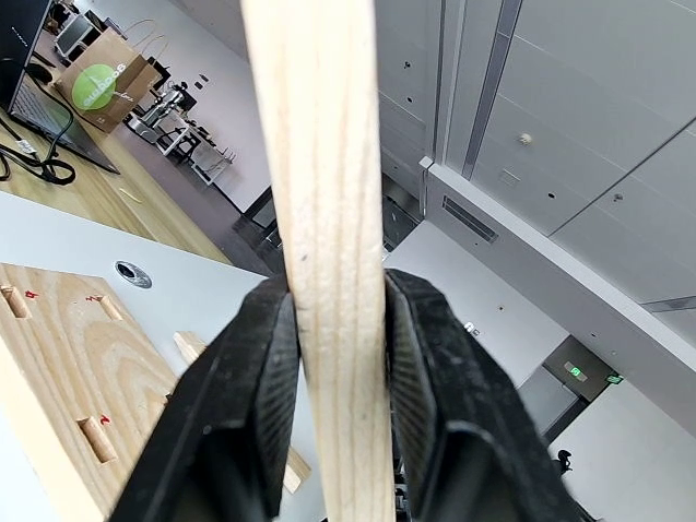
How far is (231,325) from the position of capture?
69 millimetres

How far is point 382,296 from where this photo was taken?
7.9cm

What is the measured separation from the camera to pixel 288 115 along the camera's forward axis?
70 millimetres

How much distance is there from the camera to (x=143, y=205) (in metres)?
0.775

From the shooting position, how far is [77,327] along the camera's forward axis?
28.9 centimetres

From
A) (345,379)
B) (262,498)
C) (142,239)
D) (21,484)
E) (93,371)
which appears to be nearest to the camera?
(262,498)

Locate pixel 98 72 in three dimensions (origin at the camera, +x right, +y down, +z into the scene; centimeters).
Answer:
(-77.6, -58.6, 103.4)

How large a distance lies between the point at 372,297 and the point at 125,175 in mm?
990

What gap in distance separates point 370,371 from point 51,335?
303 millimetres

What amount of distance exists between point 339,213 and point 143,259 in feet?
1.884

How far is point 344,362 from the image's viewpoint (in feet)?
0.269

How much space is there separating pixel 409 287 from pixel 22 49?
2.890ft

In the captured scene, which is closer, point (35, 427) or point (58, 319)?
point (35, 427)

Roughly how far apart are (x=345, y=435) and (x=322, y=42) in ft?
0.306

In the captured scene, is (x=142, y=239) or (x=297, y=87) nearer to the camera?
(x=297, y=87)

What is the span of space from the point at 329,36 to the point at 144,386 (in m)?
0.331

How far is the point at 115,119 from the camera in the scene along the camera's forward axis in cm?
110.1

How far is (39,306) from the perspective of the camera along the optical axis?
27.5 cm

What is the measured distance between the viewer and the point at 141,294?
46.0cm

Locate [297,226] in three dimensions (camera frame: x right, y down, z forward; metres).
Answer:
(-0.011, -0.008, 0.074)

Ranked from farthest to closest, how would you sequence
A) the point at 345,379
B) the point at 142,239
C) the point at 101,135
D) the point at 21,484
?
the point at 101,135 > the point at 142,239 > the point at 21,484 > the point at 345,379

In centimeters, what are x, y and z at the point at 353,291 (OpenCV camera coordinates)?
(0.1, 0.7, 7.7)

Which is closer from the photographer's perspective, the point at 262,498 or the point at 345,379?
the point at 262,498
